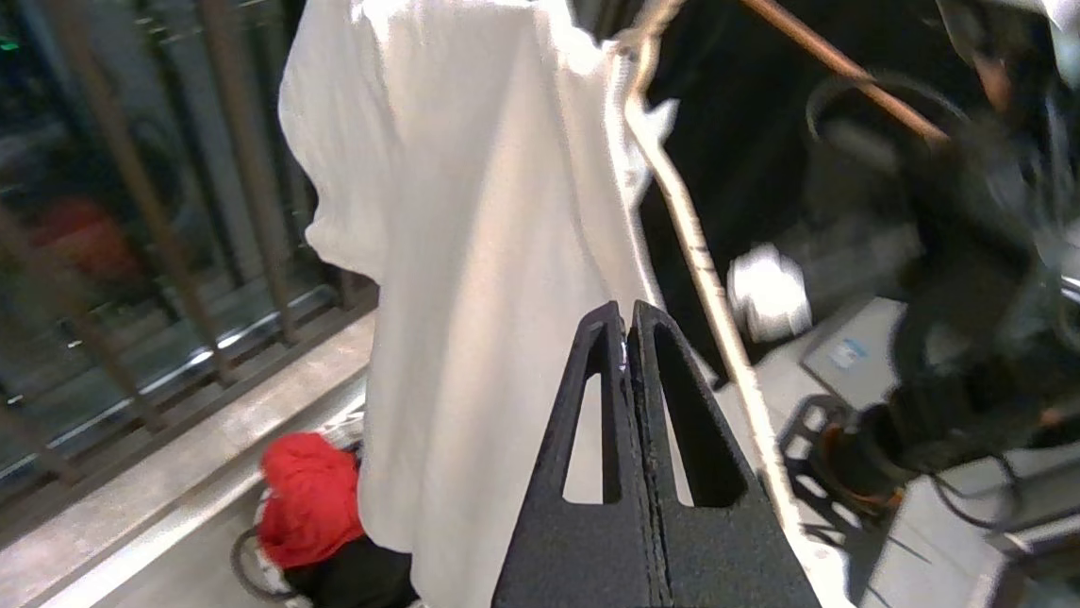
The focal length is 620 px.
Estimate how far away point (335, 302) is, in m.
1.199
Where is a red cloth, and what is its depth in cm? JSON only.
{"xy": [311, 517], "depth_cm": 96.1}
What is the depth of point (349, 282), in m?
1.138
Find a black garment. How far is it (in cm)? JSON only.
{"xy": [357, 588], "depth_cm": 95.7}
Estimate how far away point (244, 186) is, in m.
0.837
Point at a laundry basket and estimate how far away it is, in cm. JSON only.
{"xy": [340, 432], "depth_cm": 107.1}
